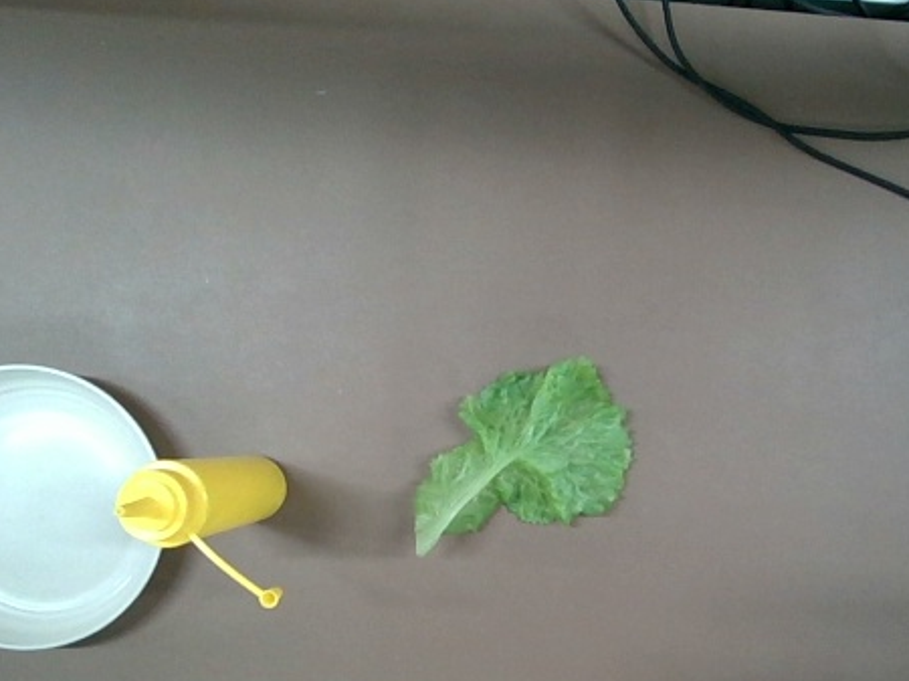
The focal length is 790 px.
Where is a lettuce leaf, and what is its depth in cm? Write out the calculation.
Location: (548, 453)
Edges: (430, 471), (625, 428)
Size in the image = sqrt((625 - 430)^2 + (471 - 428)^2) = 200 px
True size ≈ 14.1 cm
Distance from the camera = focal length * true size / size in the image = 790 * 14.1 / 200 = 55.7 cm
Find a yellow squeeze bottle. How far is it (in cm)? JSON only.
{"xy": [174, 504], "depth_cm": 41.1}
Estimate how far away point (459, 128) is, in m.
0.56
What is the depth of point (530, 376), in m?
0.56
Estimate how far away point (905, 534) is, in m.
0.57
